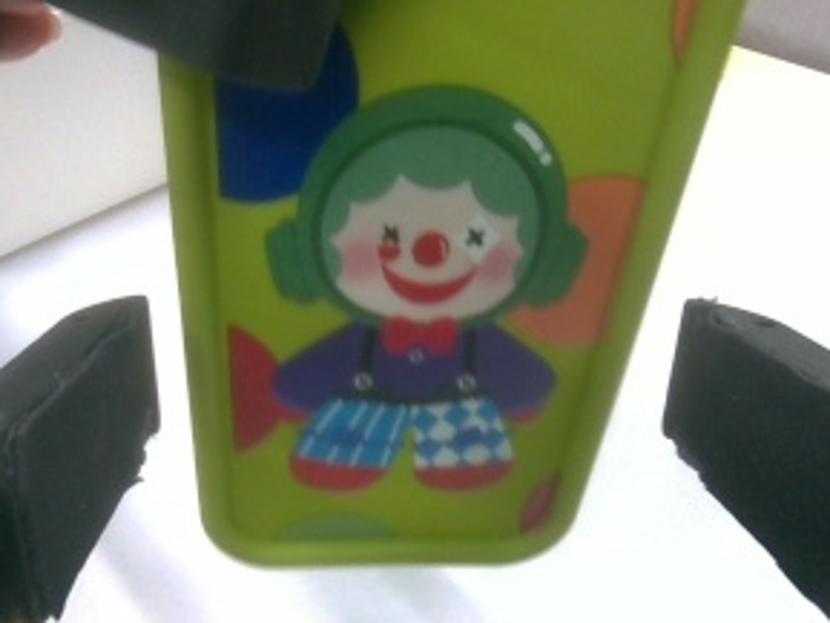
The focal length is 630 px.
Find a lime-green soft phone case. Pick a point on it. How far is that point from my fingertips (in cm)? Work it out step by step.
Where the fingertips would meet: at (401, 331), depth ≈ 11.2 cm
Lime-green soft phone case: at (423, 205), depth ≈ 9.1 cm
Ahead = object depth - fingertip depth = 9.1 - 11.2 = -2.1 cm
Right of the fingertips ≈ 0.2 cm
Down from the fingertips ≈ -2.0 cm
Total distance = sqrt(ahead^2 + right^2 + down^2) = sqrt((-2.1)^2 + 0.2^2 + (-2.0)^2) = 2.9 cm
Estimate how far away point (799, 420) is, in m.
0.067
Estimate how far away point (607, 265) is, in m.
0.099
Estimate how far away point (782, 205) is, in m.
0.279
